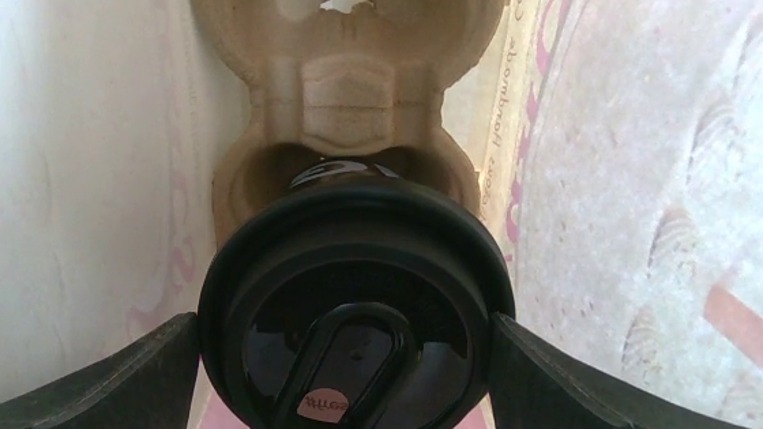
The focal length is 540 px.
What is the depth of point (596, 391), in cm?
9.0
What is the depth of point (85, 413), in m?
0.082
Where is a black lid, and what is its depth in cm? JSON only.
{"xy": [349, 301], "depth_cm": 13.1}
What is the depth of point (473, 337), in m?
0.132
